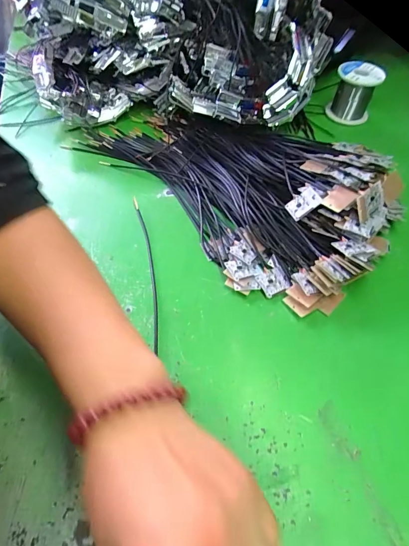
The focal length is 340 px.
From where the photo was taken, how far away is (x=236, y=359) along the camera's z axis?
0.291m

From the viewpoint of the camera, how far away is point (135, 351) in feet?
0.651

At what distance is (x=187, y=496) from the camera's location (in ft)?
0.492

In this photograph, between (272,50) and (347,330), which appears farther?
(272,50)

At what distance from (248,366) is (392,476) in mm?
125

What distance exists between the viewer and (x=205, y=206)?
40.3cm

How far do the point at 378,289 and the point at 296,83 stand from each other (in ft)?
0.885

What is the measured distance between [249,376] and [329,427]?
0.229ft

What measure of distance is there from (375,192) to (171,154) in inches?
9.81

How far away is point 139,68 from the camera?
0.470m

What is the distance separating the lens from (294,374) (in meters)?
0.283

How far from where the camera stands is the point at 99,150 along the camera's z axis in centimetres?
46.8

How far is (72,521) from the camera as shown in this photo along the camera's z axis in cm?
22.3

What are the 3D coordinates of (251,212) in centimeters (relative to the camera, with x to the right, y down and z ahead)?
(5.2, -6.6, 38.0)

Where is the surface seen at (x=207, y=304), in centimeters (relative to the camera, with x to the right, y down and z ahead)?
(0.3, 2.9, 32.0)

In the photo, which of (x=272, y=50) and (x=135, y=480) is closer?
(x=135, y=480)

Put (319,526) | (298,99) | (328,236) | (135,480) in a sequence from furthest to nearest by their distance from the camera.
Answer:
1. (298,99)
2. (328,236)
3. (319,526)
4. (135,480)

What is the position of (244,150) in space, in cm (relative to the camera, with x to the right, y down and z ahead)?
(5.1, -15.7, 44.0)

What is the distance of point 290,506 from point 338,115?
1.622 feet

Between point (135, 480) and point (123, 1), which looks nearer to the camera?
point (135, 480)

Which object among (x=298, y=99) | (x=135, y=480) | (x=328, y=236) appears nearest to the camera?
(x=135, y=480)

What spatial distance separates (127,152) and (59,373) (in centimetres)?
34.8

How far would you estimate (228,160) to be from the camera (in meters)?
0.434
